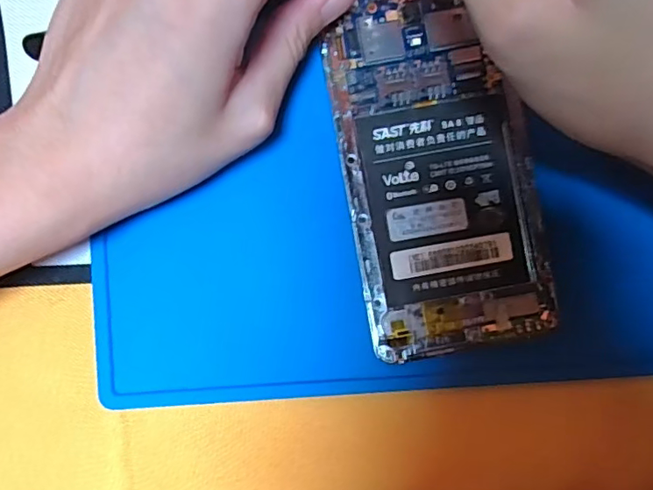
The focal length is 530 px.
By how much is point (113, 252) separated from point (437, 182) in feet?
0.416

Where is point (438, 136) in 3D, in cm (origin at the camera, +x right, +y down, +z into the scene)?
(4.3, -4.0, 21.1)

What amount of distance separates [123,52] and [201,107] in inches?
1.01

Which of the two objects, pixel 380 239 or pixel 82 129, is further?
pixel 380 239

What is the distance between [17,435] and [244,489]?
0.298ft

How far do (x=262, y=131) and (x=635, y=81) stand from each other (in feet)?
0.365

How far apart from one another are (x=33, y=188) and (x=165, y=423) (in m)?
0.096

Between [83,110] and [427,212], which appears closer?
[83,110]

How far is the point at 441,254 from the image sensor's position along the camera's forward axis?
0.667 ft

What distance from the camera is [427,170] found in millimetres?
209

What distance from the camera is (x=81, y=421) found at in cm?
19.9

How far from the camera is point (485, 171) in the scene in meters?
0.208

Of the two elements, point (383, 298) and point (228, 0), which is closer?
point (228, 0)

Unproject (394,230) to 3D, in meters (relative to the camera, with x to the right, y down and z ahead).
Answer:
(0.026, -0.005, 0.205)

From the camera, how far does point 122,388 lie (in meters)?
0.199

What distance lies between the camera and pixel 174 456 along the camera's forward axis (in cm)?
19.5

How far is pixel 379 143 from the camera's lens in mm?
210

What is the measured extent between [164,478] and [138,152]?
119 millimetres

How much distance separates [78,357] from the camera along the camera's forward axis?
0.665 feet

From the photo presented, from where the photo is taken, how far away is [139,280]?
0.674 ft

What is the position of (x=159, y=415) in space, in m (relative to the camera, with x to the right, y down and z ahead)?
(-0.065, 0.067, 0.199)
